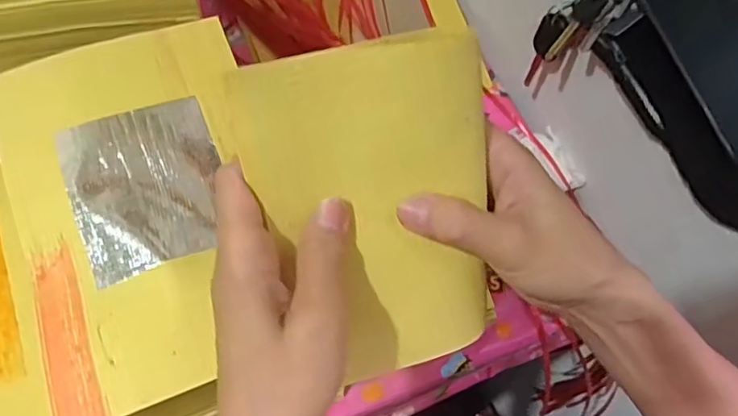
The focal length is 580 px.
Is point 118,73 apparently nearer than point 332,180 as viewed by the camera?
No

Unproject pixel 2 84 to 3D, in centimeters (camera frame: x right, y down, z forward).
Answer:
(-22.8, -7.7, 36.0)

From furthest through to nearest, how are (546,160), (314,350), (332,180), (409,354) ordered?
1. (546,160)
2. (409,354)
3. (332,180)
4. (314,350)

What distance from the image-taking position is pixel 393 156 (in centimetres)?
25.4

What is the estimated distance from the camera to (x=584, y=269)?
0.874 feet

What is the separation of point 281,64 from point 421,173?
0.250 feet

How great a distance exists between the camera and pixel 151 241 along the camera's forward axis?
335mm

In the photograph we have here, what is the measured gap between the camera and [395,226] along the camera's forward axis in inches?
10.69

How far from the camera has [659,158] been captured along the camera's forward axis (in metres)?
0.447

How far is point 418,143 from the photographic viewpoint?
24.9cm

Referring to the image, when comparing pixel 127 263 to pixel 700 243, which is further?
pixel 700 243

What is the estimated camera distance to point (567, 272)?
10.40 inches

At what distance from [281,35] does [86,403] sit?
0.442 metres

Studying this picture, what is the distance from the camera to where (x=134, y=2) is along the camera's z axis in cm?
42.6

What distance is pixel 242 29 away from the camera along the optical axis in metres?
0.637

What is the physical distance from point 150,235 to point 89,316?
0.054 metres

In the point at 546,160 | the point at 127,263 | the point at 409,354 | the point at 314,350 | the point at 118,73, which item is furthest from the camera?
the point at 546,160

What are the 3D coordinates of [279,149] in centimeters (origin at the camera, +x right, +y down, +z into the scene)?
(-3.8, -2.5, 24.9)

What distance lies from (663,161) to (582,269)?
23.0 centimetres

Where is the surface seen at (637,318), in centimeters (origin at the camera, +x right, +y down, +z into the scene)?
(13.7, 5.7, 29.5)

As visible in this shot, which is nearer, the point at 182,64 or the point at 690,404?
the point at 690,404

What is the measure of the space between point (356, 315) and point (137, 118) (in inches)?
7.54

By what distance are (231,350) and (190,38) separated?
242 mm
